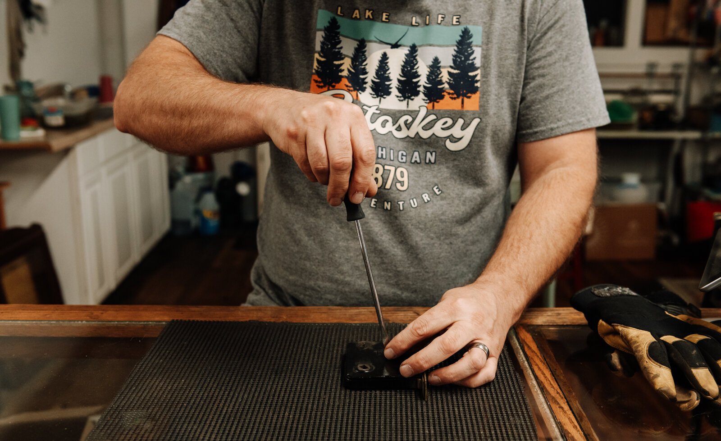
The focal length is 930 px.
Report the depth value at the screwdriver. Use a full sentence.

Judging by eye, the screwdriver is 112 centimeters from the camera.

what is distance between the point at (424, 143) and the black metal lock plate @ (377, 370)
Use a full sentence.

The point at (424, 143) and the black metal lock plate @ (377, 370) sit about 43 centimeters from each other.

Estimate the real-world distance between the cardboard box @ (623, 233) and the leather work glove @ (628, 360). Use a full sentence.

Going straight from the cardboard box @ (623, 233) to the leather work glove @ (628, 360) covers 283 centimeters.

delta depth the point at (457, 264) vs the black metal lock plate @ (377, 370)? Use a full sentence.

The point at (457, 264) sits deeper in the scene than the black metal lock plate @ (377, 370), by 35 centimeters.

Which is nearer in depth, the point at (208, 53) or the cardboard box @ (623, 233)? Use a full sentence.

Between the point at (208, 53) and the cardboard box @ (623, 233), the one closer to the camera is the point at (208, 53).

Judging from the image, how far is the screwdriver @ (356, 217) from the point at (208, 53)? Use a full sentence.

The 3D distance between the screwdriver @ (356, 217) and the point at (208, 53) comes to 39 centimeters.

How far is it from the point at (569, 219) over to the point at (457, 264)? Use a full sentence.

A straight line from the point at (569, 219) to the point at (457, 264) would be 18 centimeters long.

